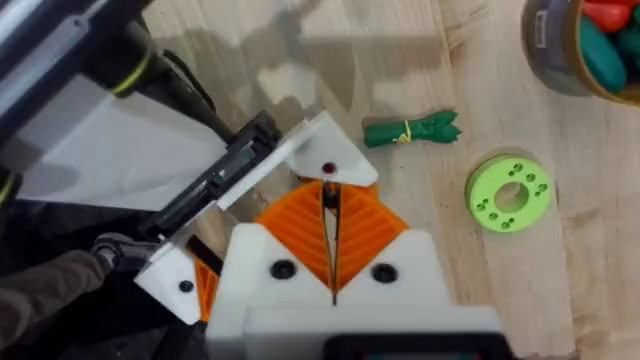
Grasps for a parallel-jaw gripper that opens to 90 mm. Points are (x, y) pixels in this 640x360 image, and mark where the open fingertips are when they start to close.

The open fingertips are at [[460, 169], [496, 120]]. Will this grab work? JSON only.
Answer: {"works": false, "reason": "misses"}

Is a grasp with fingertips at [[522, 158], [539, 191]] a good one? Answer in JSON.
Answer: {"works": false, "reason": "too_narrow"}

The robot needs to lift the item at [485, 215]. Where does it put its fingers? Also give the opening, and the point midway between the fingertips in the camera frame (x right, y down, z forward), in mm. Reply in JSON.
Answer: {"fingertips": [[502, 193], [538, 146]], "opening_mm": 63, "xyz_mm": [218, -4, 407]}

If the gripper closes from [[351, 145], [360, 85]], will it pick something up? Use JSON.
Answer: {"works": false, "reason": "slips"}

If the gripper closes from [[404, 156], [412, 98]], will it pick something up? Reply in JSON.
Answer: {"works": true}

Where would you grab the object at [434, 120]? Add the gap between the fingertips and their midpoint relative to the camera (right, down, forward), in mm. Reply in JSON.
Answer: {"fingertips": [[410, 146], [412, 108]], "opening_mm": 41, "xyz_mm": [93, -50, 393]}

